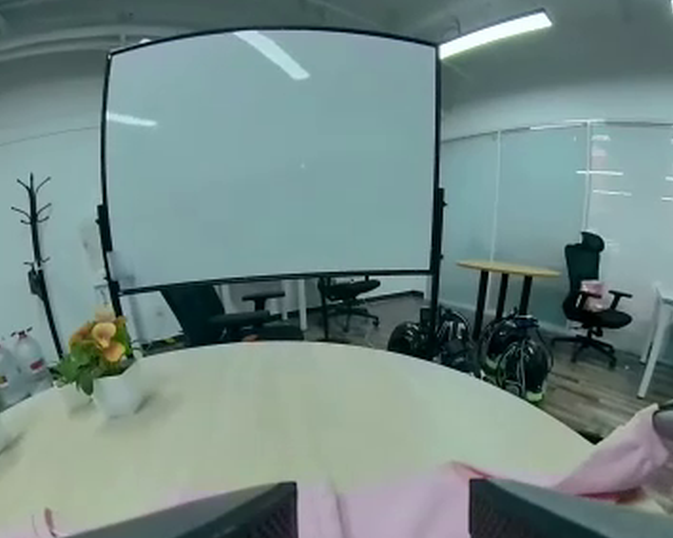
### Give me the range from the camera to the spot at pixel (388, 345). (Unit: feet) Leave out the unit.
6.1

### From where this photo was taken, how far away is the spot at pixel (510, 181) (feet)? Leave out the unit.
10.5

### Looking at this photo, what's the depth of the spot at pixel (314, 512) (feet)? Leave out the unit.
0.6

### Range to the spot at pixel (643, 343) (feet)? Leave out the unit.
6.1

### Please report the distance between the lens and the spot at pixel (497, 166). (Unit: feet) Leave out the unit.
10.9

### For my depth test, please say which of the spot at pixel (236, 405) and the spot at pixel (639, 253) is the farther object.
spot at pixel (639, 253)

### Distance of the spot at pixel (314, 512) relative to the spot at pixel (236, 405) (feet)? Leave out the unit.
0.7

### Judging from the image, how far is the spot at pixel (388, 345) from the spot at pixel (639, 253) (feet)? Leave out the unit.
8.9

